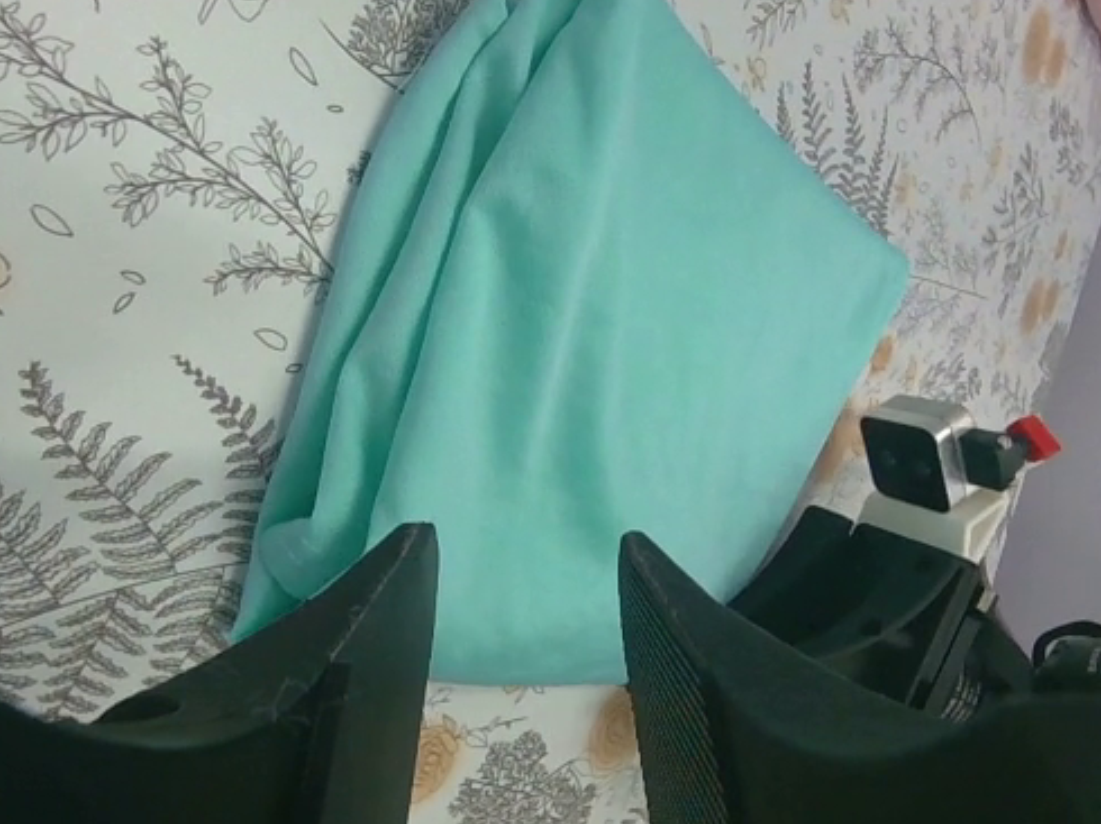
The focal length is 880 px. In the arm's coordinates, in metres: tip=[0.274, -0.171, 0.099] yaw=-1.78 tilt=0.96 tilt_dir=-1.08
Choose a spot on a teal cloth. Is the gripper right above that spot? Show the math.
Teal cloth: at (603, 319)
Going straight down, the gripper lands at: (259, 441)
Offset right in the picture ≈ 0.089 m
Offset up in the picture ≈ 0.020 m
Picture right, in the arm's axes = (cos(yaw), sin(yaw)) = (cos(-1.78), sin(-1.78)) = (-0.208, -0.978)
Picture up, in the arm's axes = (-sin(yaw), cos(yaw)) = (0.978, -0.208)
Move = offset right × picture right + offset up × picture up = 0.089 × (-0.208, -0.978) + 0.020 × (0.978, -0.208) = (0.001, -0.091) m
Target = tip + move = (0.274, -0.171) + (0.001, -0.091) = (0.275, -0.262) m
Distance to move = √(0.001² + (-0.091)²) = 0.091 m
Lined up (within 0.02 m)? 0.091 ≥ 0.02, so no
